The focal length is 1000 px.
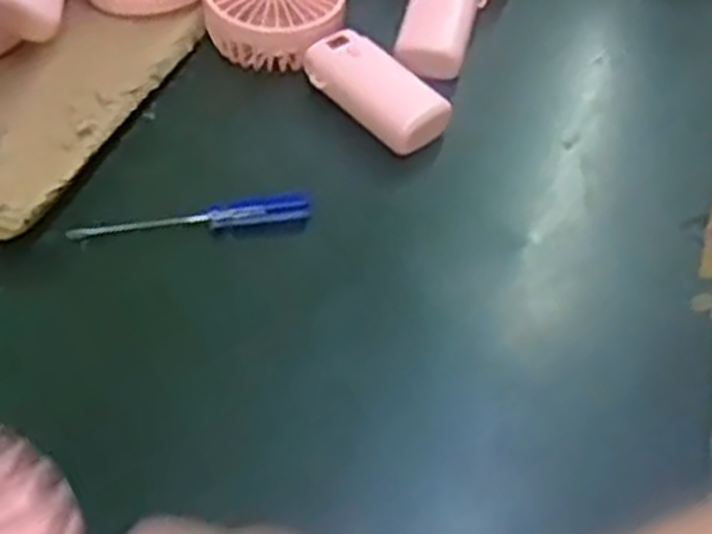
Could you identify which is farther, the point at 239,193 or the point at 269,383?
the point at 239,193

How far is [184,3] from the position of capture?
0.622 m

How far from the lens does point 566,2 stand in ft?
2.337

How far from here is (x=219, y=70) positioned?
621 mm

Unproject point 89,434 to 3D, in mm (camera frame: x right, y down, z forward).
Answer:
(-123, 77, 477)

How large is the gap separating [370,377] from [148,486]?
114 mm

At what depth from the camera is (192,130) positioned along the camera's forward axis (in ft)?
1.924

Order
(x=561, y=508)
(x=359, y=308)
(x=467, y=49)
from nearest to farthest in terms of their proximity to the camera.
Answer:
(x=561, y=508)
(x=359, y=308)
(x=467, y=49)

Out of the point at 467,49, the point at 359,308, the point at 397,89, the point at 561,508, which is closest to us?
the point at 561,508

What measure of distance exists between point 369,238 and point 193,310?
0.328ft

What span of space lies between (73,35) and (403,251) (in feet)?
0.810

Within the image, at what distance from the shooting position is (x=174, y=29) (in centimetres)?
62.6

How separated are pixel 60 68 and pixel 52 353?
0.190 meters

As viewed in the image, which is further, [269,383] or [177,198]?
[177,198]

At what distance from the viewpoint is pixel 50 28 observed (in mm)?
575

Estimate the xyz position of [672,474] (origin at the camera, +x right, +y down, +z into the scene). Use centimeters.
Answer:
(14.3, 9.4, 44.9)

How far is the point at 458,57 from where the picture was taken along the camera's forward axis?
24.36 inches

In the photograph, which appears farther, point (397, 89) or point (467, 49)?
point (467, 49)

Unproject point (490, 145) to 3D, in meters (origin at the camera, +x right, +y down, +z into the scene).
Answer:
(0.081, -0.074, 0.601)

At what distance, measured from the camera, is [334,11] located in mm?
613

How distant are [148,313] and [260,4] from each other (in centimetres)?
21.3

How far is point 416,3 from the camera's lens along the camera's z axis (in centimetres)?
64.0

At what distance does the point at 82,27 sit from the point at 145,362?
239 mm
